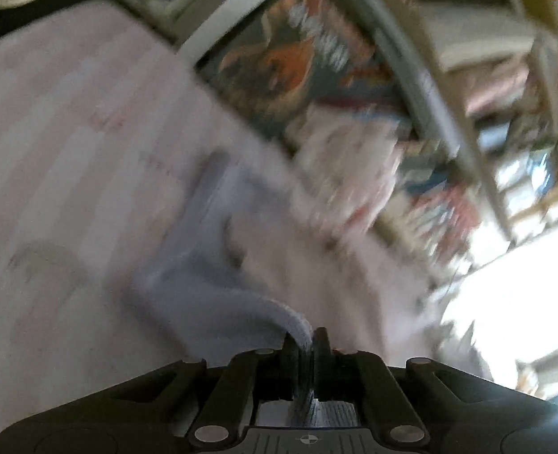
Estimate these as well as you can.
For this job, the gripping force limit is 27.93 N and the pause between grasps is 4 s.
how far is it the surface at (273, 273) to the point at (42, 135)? roughly 0.270 metres
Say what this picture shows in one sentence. It shows a blurry close view from above a dark gripper, looking over a pale striped surface with some soft-looking items on it and colourful clutter behind.
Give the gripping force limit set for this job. 27.93 N
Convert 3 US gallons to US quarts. 12 quarts
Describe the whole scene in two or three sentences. A blurry, tilted view shows a pale pinkish-grey surface with faint stripes, and a greyish item and a beige item lying on it. Behind them is a jumble of colourful, indistinct things beside a pale bar or rail, with a bright white area at the right. Dark gripper parts run along the bottom edge, with a thin, pale blue-grey curved shape rising in front of them.
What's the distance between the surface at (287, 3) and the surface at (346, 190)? roughly 0.338 metres
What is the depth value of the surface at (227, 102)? roughly 0.499 metres
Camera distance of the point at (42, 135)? roughly 0.218 metres
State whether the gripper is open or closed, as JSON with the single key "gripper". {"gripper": "closed"}
